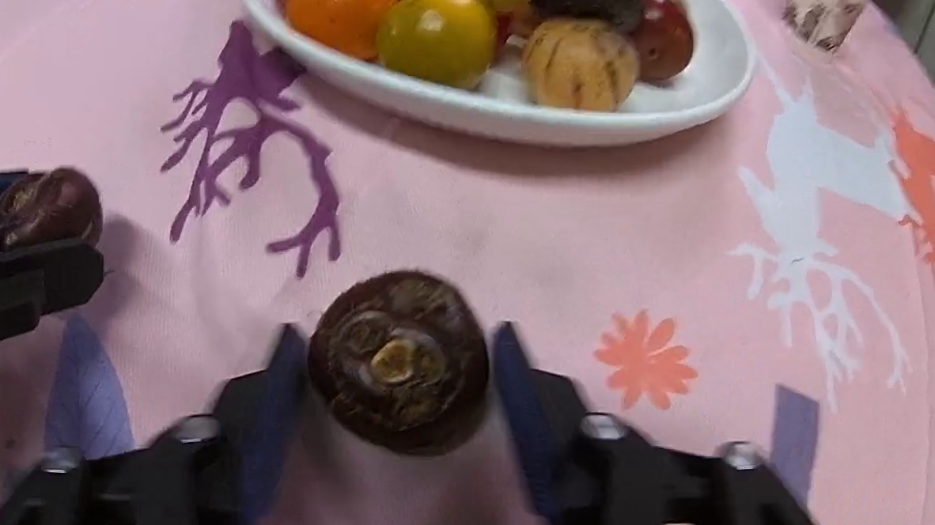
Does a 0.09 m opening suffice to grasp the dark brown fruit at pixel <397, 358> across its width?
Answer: Yes.
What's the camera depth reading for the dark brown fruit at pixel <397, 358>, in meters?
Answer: 0.105 m.
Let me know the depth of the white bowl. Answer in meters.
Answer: 0.134 m.
